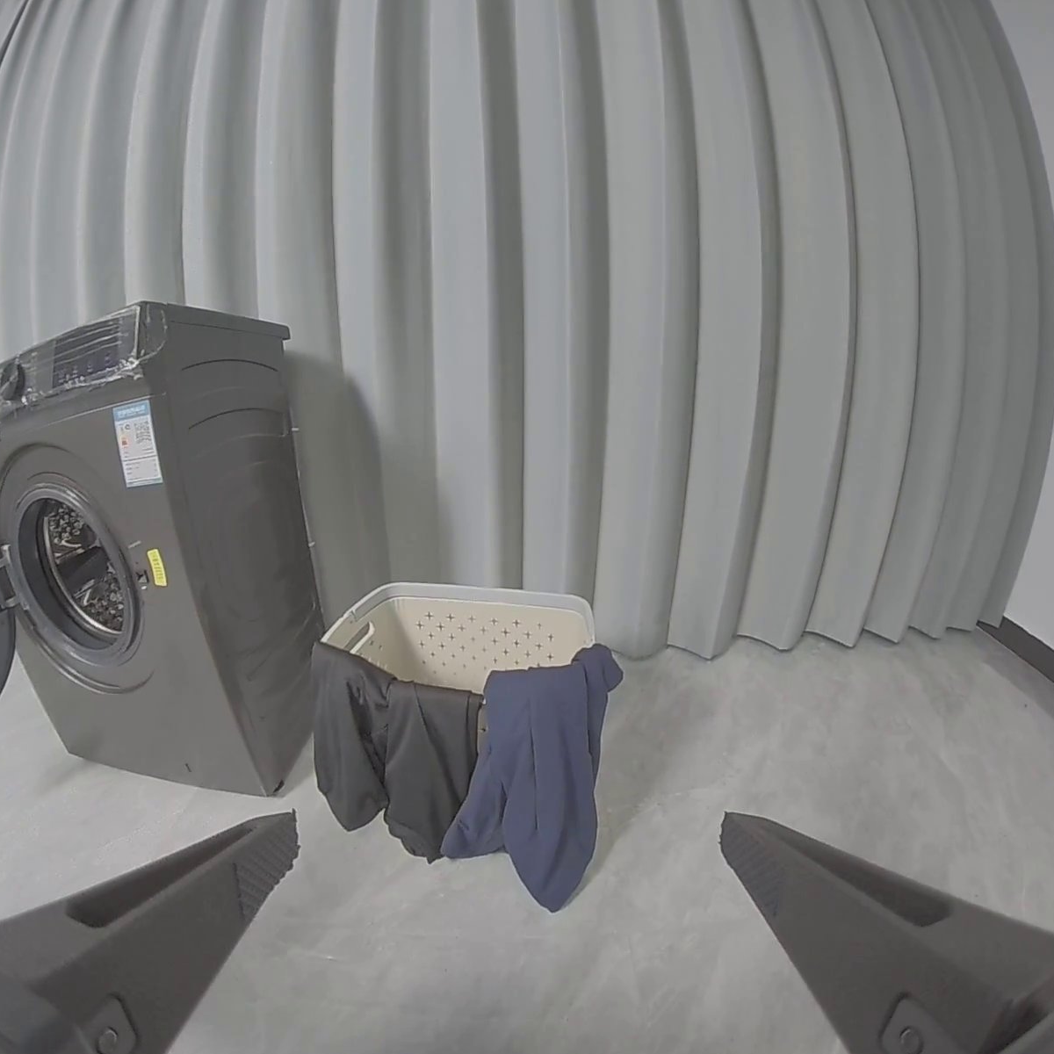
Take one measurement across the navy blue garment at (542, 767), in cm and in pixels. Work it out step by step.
Real size ≈ 15.0 cm
Opposite edges: (480, 751), (594, 782)
Size in pixels = √((594 - 480)² + (782 - 751)²) = 118 px
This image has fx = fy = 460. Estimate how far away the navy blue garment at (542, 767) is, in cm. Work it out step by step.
Depth = focal length × real size / size in pixels = 460 × 15.0 / 118 = 58.5 cm
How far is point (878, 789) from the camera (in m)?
0.705
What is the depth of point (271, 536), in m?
0.791
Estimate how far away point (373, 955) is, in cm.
51.6
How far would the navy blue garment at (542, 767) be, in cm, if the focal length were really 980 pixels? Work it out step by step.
Depth = focal length × real size / size in pixels = 980 × 15.0 / 118 = 124.6 cm
